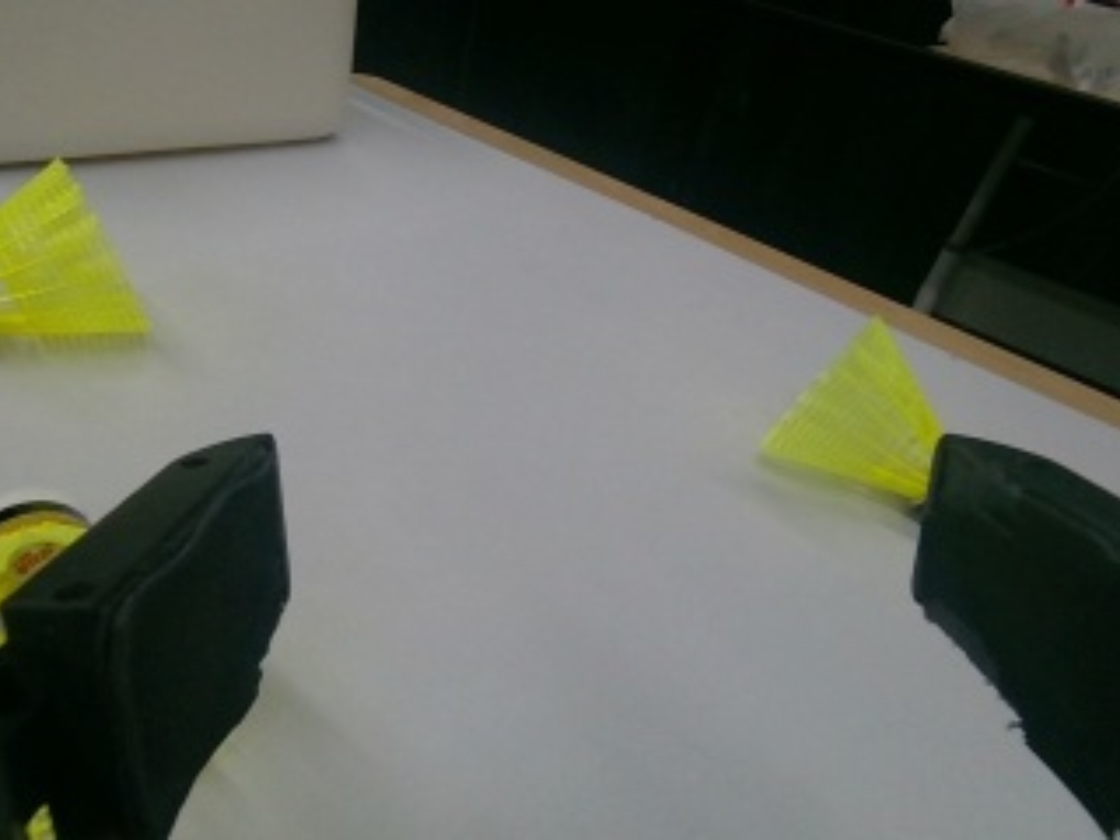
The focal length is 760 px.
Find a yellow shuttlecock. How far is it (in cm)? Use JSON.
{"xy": [862, 428], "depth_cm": 27.5}
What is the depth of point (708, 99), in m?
1.51
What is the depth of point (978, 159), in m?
1.49
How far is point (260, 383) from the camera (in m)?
0.28
